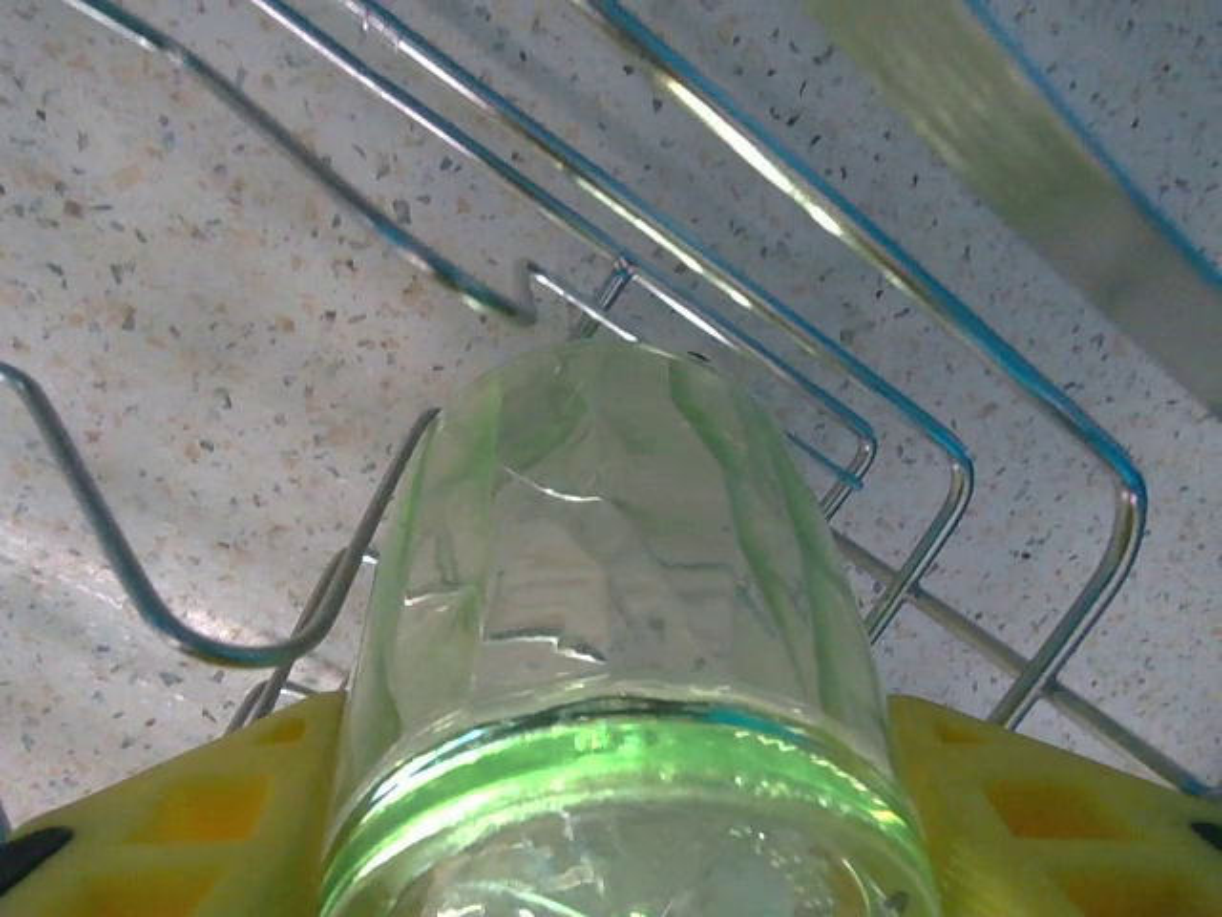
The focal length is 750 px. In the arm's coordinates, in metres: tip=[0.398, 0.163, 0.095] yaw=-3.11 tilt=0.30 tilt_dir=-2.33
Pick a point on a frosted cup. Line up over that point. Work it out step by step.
Frosted cup: at (617, 698)
Spot straight below the gripper: (624, 744)
Error right in the picture ≈ -0.006 m
Error up in the picture ≈ 0.022 m
Picture right, in the arm's axes = (cos(yaw), sin(yaw)) = (cos(-3.11), sin(-3.11)) = (-1.000, -0.032)
Picture up, in the arm's axes = (-sin(yaw), cos(yaw)) = (0.032, -1.000)
Move = error right × picture right + error up × picture up = -0.006 × (-1.000, -0.032) + 0.022 × (0.032, -1.000) = (0.007, -0.022) m
Goal = tip + move = (0.398, 0.163) + (0.007, -0.022) = (0.405, 0.141) m
Distance to move = √(0.007² + (-0.022)²) = 0.023 m
Lined up already (within 0.02 m)? 0.023 ≥ 0.02, so no
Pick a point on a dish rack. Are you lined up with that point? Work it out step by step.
Dish rack: at (613, 195)
Spot straight below the gripper: (624, 744)
Error right in the picture ≈ 0.016 m
Error up in the picture ≈ 0.072 m
Picture right, in the arm's axes = (cos(yaw), sin(yaw)) = (cos(-3.11), sin(-3.11)) = (-1.000, -0.032)
Picture up, in the arm's axes = (-sin(yaw), cos(yaw)) = (0.032, -1.000)
Move = error right × picture right + error up × picture up = 0.016 × (-1.000, -0.032) + 0.072 × (0.032, -1.000) = (-0.014, -0.073) m
Goal = tip + move = (0.398, 0.163) + (-0.014, -0.073) = (0.384, 0.090) m
Distance to move = √((-0.014)² + (-0.073)²) = 0.074 m
Lined up (within 0.02 m)? 0.074 ≥ 0.02, so no
